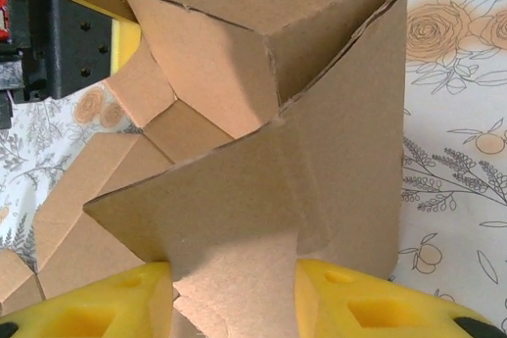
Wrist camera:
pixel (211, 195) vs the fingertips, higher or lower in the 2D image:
higher
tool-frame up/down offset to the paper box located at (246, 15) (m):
up 0.061
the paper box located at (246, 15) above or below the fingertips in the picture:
above
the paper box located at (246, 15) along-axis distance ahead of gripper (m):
0.008
